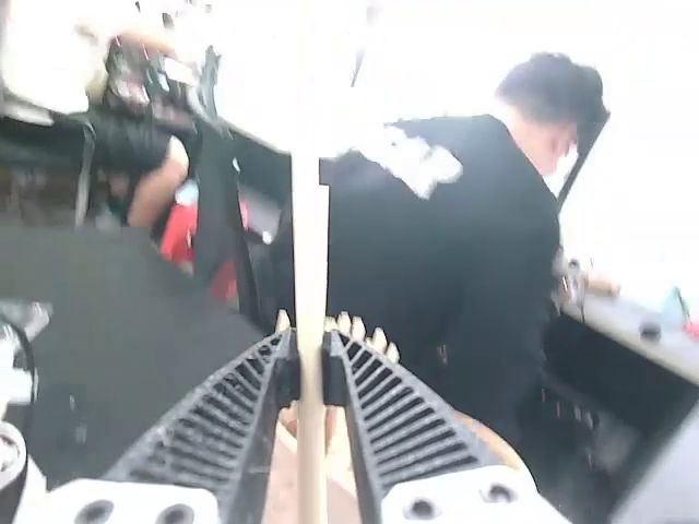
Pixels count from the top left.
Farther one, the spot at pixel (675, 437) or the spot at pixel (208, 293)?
spot at pixel (675, 437)
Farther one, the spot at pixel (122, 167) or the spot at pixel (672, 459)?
spot at pixel (122, 167)
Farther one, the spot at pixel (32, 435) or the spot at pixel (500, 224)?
spot at pixel (500, 224)
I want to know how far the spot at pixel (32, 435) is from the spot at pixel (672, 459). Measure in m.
1.298
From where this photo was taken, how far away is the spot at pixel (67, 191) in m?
1.484
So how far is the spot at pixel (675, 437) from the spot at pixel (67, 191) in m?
1.732
